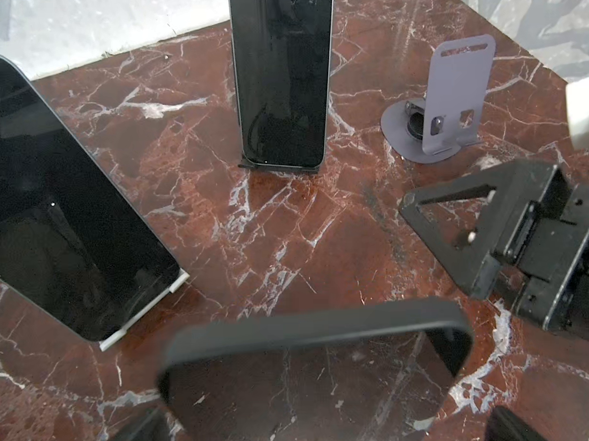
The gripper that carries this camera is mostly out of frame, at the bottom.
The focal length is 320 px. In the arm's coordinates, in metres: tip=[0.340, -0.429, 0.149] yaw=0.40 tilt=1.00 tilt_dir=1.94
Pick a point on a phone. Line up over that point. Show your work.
Phone: pixel (307, 354)
Spot straight below the gripper: (324, 429)
Error right in the image ~ -0.005 m
Error up in the image ~ 0.012 m
Image right, in the arm's axes = (cos(yaw), sin(yaw)) = (cos(0.40), sin(0.40)) = (0.921, 0.389)
Image up, in the arm's axes = (-sin(yaw), cos(yaw)) = (-0.389, 0.921)
Move = error right * image right + error up * image up = -0.005 * (0.921, 0.389) + 0.012 * (-0.389, 0.921) = (-0.009, 0.009) m
Target = tip + move = (0.340, -0.429) + (-0.009, 0.009) = (0.331, -0.420) m
Length of the move = sqrt((-0.009)**2 + 0.009**2) = 0.013 m
Lined up to begin with (within 0.02 m)? 0.013 < 0.02, so yes
